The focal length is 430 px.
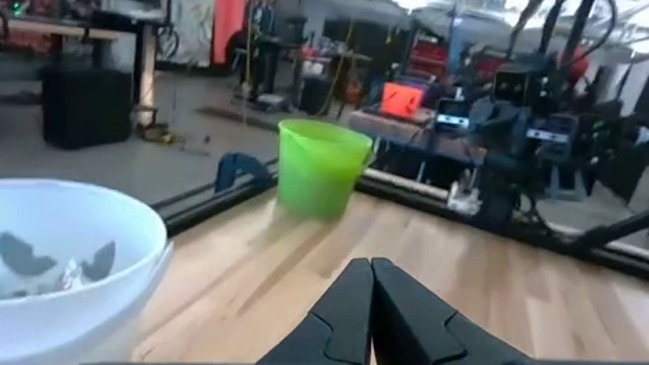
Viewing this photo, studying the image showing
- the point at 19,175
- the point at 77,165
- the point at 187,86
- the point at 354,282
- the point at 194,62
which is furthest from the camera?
the point at 187,86

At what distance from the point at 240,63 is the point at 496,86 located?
517.6 centimetres

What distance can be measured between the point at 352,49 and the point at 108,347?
5191 millimetres

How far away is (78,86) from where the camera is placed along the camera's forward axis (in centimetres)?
323.8

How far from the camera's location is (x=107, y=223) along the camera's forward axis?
302mm

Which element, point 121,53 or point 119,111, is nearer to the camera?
point 119,111

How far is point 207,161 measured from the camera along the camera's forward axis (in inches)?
146.10

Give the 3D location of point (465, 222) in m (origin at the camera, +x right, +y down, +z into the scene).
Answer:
(0.248, 0.070, 0.741)

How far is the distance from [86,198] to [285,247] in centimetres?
26.4

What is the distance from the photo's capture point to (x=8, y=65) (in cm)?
324.5

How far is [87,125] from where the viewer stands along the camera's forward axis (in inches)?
133.59

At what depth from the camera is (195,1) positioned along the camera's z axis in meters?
4.78

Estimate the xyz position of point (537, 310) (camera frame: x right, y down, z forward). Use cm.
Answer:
(25.6, 15.4, 49.6)

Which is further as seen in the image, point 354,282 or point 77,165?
point 77,165

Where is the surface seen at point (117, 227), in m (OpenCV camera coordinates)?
(-0.144, 0.032, 0.299)

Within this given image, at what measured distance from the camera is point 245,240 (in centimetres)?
52.4

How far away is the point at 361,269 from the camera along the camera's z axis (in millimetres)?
97

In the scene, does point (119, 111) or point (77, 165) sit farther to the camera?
point (119, 111)

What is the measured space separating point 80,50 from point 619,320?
4448mm

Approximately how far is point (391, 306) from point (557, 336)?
46.3cm

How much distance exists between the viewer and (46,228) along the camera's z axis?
0.30m

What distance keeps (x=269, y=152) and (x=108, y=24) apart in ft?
6.00

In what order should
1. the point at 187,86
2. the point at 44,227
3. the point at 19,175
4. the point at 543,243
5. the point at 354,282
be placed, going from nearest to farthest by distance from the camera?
the point at 354,282 → the point at 44,227 → the point at 543,243 → the point at 19,175 → the point at 187,86
